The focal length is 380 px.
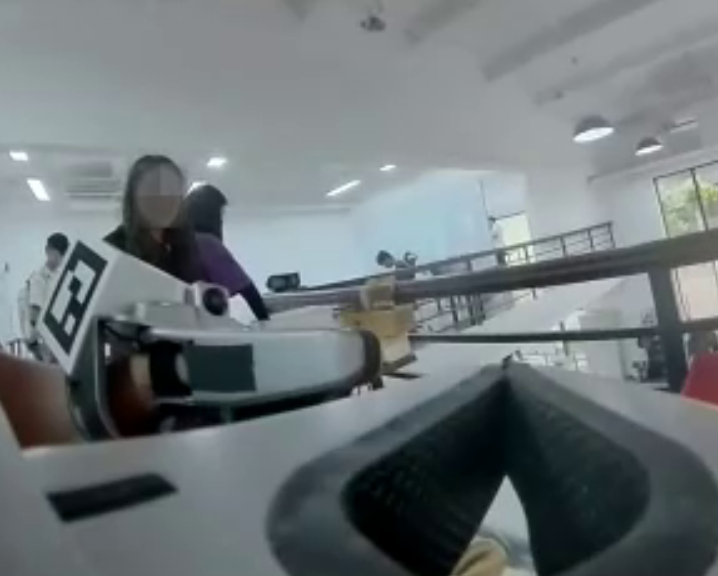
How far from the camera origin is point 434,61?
4.386m

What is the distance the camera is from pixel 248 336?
0.604 feet

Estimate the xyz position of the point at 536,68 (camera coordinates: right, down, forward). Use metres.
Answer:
(2.420, -3.131, 4.366)

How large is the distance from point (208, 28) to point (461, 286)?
3683 mm

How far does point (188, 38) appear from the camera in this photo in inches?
133.56

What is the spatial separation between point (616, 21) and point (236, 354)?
5.205 meters

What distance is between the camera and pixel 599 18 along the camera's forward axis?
10.112ft

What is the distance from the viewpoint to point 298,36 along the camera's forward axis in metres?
3.588

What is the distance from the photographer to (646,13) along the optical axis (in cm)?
278.7

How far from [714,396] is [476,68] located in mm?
5475

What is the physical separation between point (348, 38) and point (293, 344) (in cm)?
452.1

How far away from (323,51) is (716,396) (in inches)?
181.04

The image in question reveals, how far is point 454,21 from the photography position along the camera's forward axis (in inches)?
135.65

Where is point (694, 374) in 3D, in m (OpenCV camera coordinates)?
(0.657, 0.232, 0.595)

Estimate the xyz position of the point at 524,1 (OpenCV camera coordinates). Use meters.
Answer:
(1.645, -3.167, 3.096)

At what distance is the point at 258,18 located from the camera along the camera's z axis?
3285mm

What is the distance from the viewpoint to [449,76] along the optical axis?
4.748m
